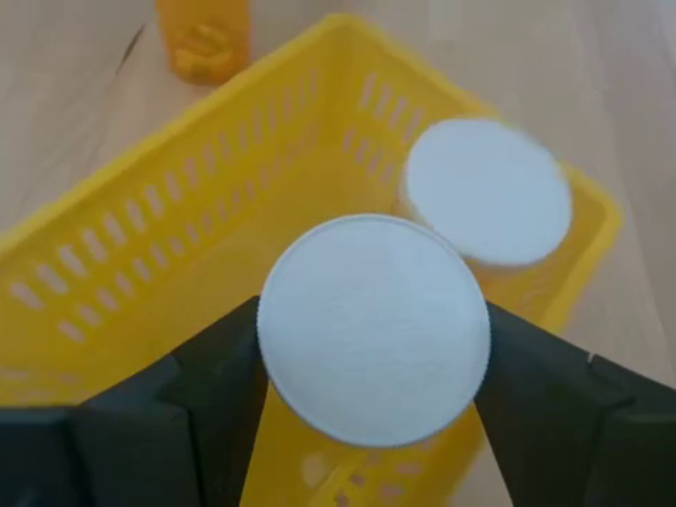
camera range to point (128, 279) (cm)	14.1
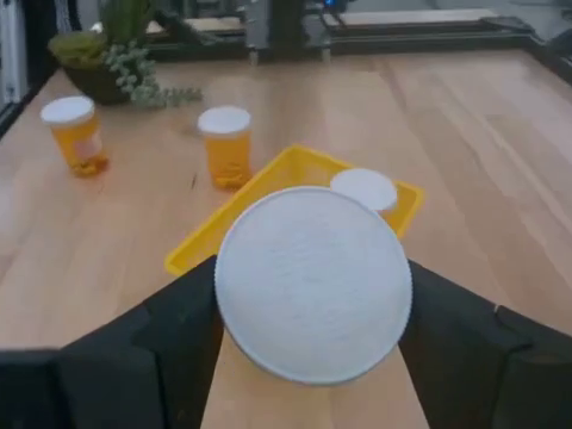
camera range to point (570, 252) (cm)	31.8
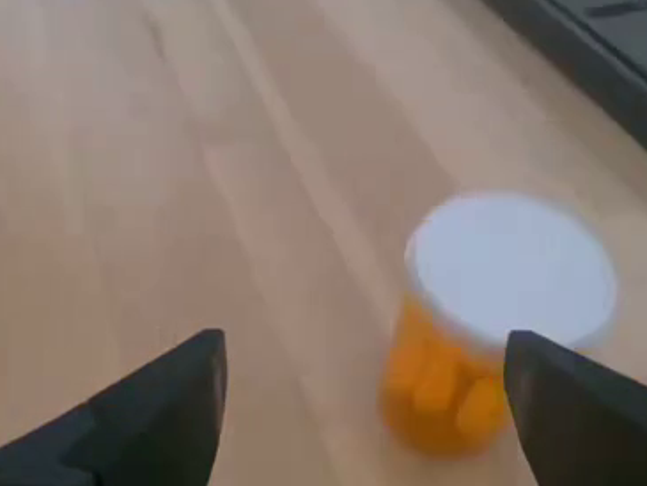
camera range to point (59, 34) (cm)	29.0
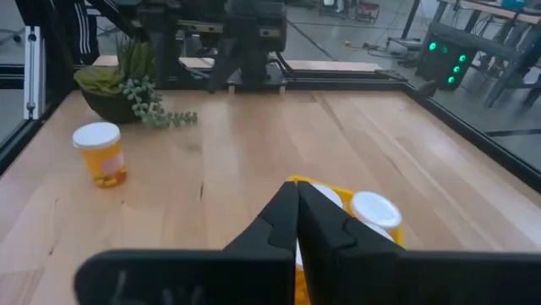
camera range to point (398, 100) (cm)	62.7
